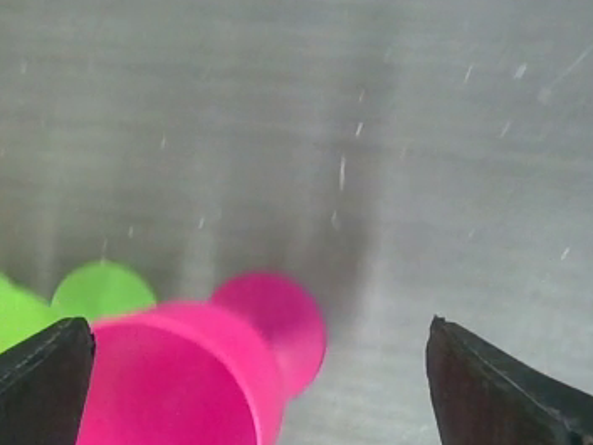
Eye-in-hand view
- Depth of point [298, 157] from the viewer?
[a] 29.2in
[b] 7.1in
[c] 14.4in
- [c] 14.4in
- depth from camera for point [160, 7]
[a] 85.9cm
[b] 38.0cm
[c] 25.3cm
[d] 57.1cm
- [b] 38.0cm
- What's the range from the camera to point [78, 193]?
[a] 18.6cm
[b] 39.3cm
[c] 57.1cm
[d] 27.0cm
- [b] 39.3cm
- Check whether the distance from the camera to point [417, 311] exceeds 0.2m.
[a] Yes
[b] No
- [a] Yes
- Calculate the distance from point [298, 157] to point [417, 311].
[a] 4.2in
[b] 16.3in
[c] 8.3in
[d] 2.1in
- [a] 4.2in
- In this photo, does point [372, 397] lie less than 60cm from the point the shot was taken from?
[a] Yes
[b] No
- [a] Yes
